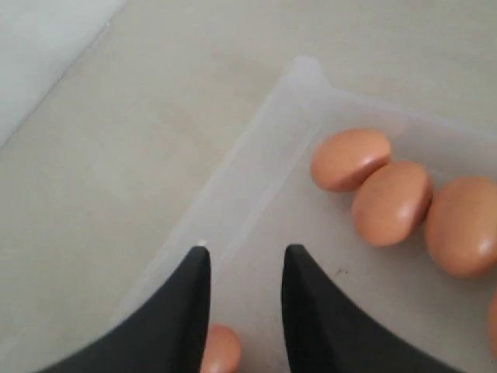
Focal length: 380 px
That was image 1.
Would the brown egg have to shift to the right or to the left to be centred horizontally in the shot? left
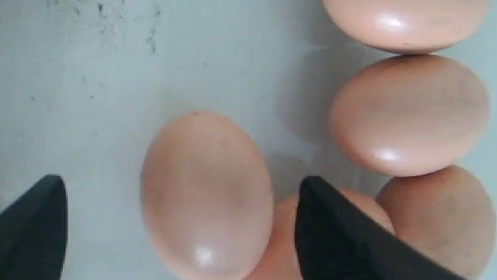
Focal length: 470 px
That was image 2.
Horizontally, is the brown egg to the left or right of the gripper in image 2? right
